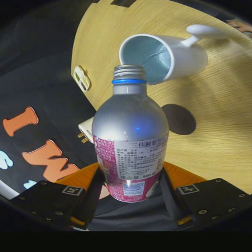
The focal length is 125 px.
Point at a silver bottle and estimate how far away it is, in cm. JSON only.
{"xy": [129, 130], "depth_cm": 8.1}
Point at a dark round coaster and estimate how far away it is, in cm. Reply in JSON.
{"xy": [181, 119], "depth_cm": 23.6}
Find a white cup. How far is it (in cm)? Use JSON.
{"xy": [163, 56], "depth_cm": 15.0}
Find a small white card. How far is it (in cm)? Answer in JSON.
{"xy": [81, 78], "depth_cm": 46.3}
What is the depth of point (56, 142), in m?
0.624
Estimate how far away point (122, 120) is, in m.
0.082
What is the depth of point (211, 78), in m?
0.140
